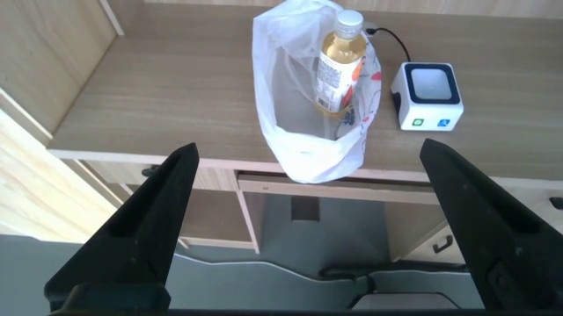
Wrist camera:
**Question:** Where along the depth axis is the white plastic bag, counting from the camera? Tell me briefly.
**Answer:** I'd say 15.8 inches.

